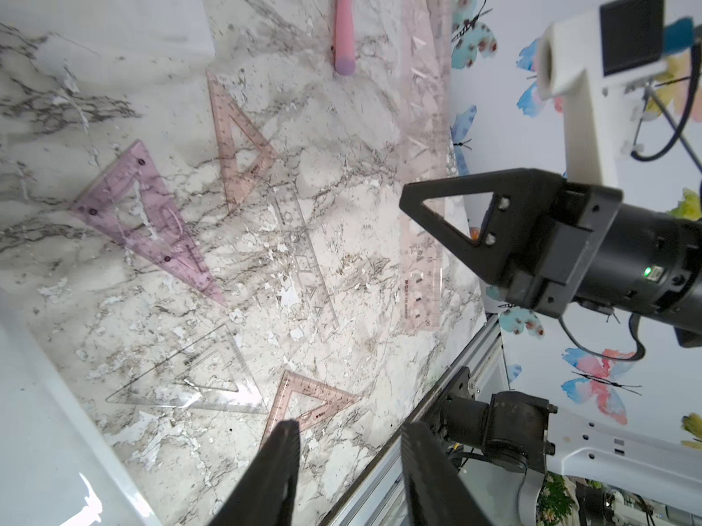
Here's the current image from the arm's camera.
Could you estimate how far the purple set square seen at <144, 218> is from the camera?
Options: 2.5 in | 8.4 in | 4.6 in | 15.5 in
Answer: 8.4 in
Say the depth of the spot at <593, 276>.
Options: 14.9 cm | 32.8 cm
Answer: 14.9 cm
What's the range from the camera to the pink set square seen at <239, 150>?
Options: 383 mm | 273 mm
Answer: 273 mm
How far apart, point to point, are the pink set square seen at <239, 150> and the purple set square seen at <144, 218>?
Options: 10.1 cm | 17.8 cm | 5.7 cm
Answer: 10.1 cm
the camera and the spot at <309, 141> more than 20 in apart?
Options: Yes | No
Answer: No
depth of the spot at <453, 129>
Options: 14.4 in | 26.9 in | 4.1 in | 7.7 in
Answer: 26.9 in
